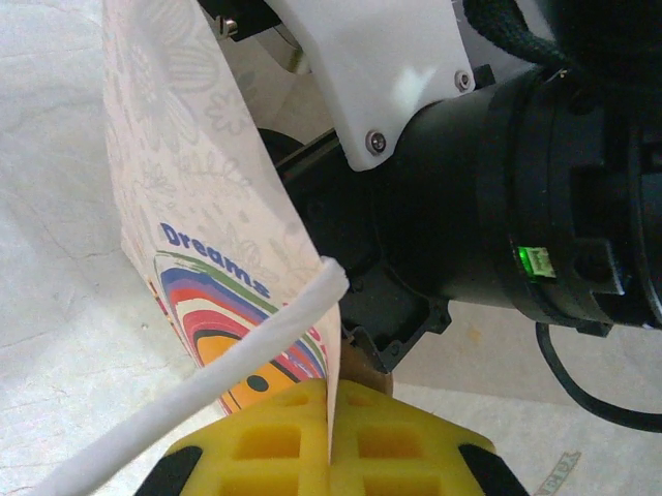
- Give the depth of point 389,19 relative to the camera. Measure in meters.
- That's 0.104 m.
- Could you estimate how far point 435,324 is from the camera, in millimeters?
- Roughly 124 mm.
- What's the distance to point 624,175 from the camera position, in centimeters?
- The depth is 6.6 cm.
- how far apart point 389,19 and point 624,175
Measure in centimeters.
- Best guess: 6.8 cm.
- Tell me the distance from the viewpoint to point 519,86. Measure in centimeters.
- Looks like 8.4 cm.
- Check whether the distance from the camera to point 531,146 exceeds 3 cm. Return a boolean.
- true
